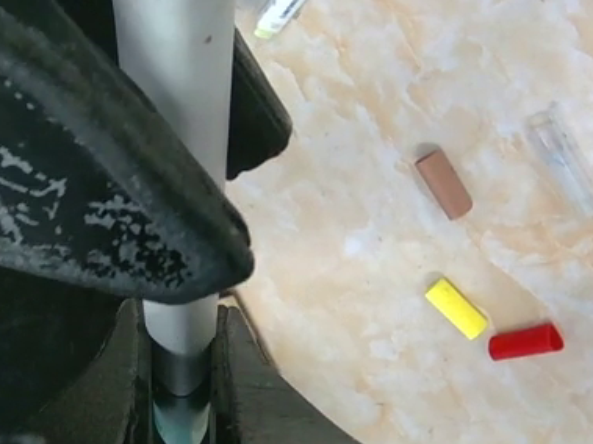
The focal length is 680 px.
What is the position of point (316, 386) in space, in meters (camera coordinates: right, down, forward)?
(0.011, 0.103, 0.427)

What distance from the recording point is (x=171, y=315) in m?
0.106

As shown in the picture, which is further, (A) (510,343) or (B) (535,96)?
(A) (510,343)

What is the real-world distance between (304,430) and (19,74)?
52mm

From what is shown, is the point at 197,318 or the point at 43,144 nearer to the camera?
the point at 43,144

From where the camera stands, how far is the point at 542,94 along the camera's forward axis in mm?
281

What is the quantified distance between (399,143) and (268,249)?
0.111m

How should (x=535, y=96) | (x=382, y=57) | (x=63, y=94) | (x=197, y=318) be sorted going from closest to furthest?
(x=63, y=94), (x=197, y=318), (x=535, y=96), (x=382, y=57)

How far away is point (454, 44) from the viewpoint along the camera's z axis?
0.291 metres

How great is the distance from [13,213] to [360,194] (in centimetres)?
28.7

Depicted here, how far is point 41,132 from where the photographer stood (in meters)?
0.059

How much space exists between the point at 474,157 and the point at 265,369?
0.225 m

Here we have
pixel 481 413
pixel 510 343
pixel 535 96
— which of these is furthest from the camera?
pixel 481 413

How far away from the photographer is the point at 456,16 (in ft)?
0.937

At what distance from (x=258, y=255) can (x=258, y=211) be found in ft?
0.098

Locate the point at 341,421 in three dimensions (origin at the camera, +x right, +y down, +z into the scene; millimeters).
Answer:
(26, 124, 428)

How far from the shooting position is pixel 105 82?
6.0 centimetres

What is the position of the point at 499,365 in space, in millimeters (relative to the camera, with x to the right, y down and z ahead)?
(97, 70, 347)

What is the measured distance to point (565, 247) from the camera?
303 mm

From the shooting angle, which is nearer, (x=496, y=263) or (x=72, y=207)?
(x=72, y=207)

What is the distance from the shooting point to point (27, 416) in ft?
1.171

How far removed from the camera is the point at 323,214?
0.366m

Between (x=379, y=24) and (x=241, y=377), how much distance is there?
235 mm
